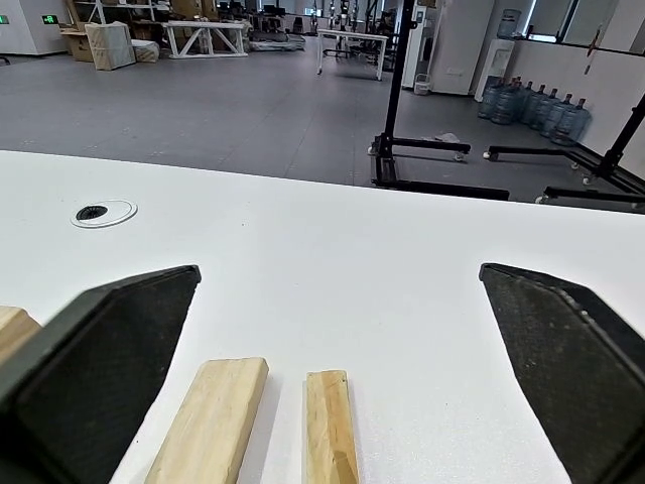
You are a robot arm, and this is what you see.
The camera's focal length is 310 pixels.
Question: Range to point [258, 272] (centimeters)? Format: JSON
Answer: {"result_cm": 27.6}

Question: Which is further into the scene, point [61, 196] or point [495, 419]? Format: JSON
Answer: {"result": "point [61, 196]"}

Question: Using depth, how far is point [61, 196] from point [258, 272] (centimeters)? Format: JSON
Answer: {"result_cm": 27.3}

Question: Say the depth of point [222, 299]. Report lengths in centimeters. Format: JSON
Answer: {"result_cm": 24.8}

Question: From this vantage point, how far off is point [350, 342] (centimeters)? Format: JSON
Answer: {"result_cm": 22.6}

Question: I need to know which of point [489, 288] and point [113, 460] is farther from the camera. Format: JSON
Answer: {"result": "point [489, 288]"}

